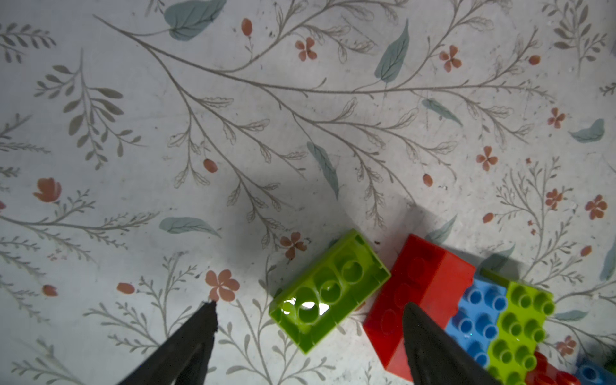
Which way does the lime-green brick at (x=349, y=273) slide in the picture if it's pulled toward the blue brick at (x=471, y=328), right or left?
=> right
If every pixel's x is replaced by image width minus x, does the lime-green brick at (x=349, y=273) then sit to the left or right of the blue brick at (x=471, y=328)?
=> right
